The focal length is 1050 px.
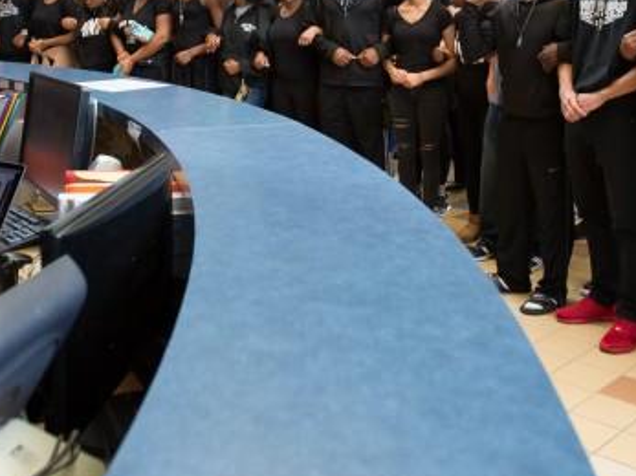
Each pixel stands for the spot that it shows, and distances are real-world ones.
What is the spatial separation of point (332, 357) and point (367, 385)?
0.25 ft

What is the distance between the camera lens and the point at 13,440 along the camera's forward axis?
1084 mm

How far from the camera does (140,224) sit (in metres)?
1.67

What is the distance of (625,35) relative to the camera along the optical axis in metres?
3.59

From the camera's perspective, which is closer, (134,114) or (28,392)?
(28,392)

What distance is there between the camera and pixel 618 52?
3.67m

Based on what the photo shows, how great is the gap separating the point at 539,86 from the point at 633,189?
63 cm

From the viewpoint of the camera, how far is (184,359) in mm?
1031

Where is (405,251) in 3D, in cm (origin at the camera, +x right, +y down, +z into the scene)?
(12, 2, 144)

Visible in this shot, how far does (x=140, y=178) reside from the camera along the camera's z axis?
1.72 metres

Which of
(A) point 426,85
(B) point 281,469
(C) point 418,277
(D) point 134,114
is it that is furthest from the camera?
(A) point 426,85

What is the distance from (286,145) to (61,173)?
0.99 meters

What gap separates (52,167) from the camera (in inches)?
125

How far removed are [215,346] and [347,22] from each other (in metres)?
4.60

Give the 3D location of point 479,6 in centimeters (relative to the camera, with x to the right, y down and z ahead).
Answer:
(82, -117, 521)

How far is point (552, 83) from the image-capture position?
4.13 metres

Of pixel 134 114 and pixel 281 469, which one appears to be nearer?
pixel 281 469

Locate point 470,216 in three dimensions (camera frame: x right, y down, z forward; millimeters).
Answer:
(877, -123, 5982)

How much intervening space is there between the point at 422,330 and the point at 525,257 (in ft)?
11.6

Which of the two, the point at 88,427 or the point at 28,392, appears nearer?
the point at 28,392

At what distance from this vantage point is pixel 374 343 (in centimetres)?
108

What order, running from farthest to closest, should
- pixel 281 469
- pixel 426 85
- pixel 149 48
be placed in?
pixel 149 48
pixel 426 85
pixel 281 469

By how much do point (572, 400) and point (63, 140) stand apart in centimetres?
182
